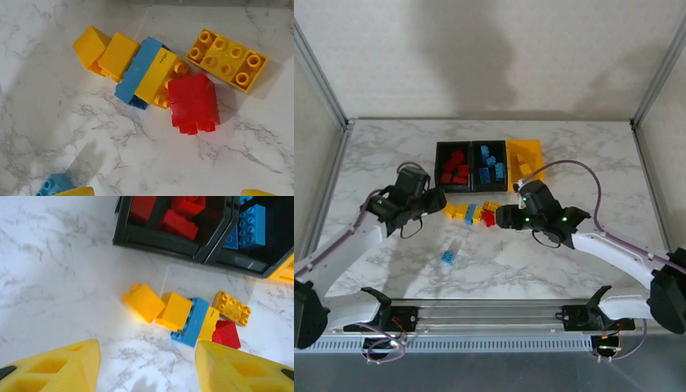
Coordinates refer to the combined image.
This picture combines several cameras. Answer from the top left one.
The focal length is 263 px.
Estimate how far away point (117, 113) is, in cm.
27.7
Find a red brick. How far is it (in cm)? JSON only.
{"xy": [193, 104], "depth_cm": 20.5}
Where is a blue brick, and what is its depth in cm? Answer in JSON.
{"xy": [138, 72], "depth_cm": 23.6}
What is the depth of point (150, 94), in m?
0.23
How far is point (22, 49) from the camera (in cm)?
37.6
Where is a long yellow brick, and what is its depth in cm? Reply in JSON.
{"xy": [226, 60], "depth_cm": 21.4}
